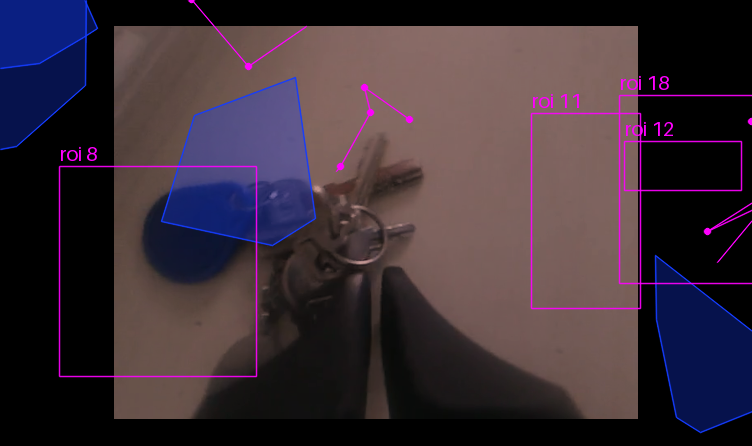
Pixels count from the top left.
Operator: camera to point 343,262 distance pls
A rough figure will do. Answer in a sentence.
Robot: Point 343,262 sits about 5 in away.
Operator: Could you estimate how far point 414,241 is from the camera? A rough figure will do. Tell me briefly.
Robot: 5 in, roughly.
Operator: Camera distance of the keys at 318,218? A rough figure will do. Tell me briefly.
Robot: Approximately 5 in.
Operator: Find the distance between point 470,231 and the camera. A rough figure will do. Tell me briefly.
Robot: Approximately 5 in.
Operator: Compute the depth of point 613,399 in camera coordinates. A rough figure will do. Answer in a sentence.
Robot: The depth is 5 in.
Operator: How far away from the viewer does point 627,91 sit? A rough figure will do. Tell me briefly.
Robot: Around 5 in.
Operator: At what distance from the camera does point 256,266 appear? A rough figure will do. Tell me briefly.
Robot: Maybe 5 in.
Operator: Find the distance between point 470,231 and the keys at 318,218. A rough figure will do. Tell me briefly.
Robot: Approximately 2 in.
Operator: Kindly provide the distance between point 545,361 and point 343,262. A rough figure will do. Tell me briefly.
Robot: About 3 in, straight-line.
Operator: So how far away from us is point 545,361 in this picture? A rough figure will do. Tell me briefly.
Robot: About 5 in from the camera.
